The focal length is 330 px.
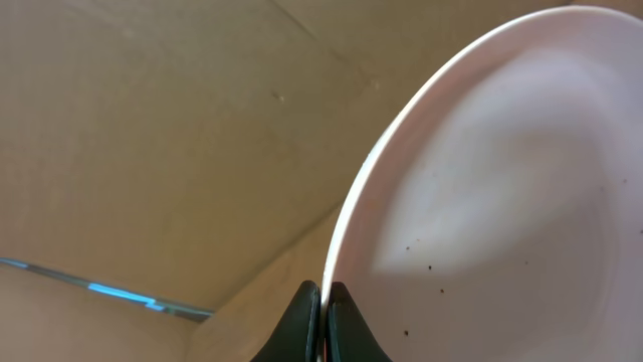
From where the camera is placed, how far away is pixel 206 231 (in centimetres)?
68.5

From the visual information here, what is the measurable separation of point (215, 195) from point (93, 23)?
320 mm

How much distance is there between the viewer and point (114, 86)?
463 mm

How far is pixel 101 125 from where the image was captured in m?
0.50

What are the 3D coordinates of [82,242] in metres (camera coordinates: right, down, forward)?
(-0.511, 0.129, 0.687)

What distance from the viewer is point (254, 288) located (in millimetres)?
771

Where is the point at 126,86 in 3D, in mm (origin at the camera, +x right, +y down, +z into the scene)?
(-283, -136, 465)

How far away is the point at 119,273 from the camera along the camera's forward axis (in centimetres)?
77.0

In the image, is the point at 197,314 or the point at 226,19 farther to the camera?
the point at 197,314

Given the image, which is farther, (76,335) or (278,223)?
(76,335)

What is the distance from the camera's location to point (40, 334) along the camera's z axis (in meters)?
0.77

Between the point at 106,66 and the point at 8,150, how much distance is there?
0.25 metres

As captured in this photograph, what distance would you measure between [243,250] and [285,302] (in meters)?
0.17

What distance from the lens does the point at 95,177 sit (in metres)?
0.57

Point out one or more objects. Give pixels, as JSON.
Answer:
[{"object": "white plate", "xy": [502, 201]}]

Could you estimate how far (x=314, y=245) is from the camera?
0.65 m

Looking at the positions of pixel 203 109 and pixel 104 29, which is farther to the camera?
pixel 203 109

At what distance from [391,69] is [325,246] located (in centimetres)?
33.4
